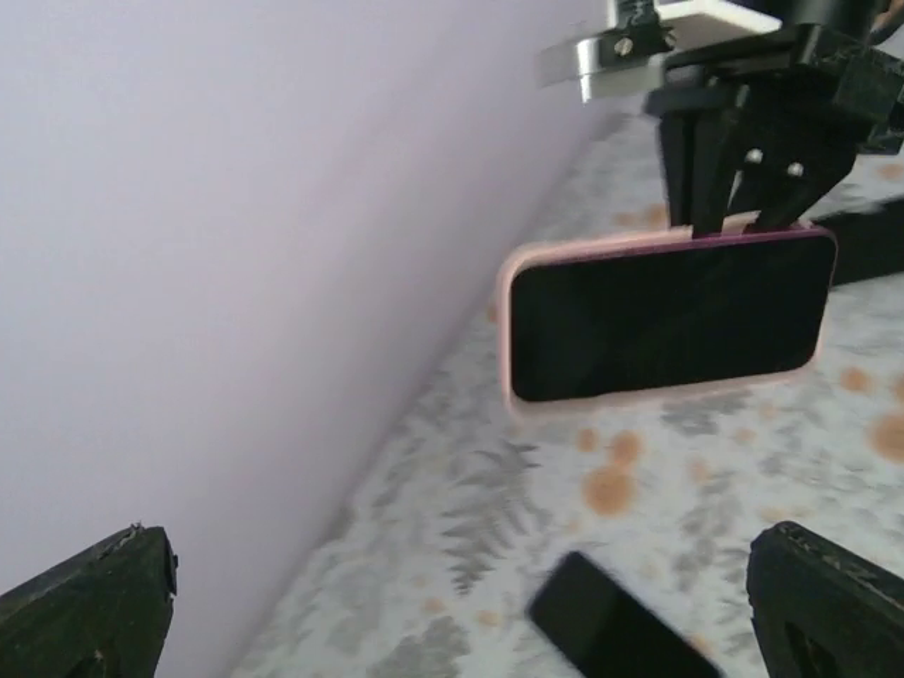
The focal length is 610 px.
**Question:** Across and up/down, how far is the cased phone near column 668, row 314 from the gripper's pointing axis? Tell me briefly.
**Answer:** Move the gripper 9.0 cm right and 2.9 cm down.

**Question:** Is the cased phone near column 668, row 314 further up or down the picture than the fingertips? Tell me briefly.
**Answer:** The cased phone near column 668, row 314 is further up in the picture.

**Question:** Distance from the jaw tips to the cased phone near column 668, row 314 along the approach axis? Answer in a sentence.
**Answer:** To be level with the cased phone near column 668, row 314, the gripper must still advance 16.9 cm.

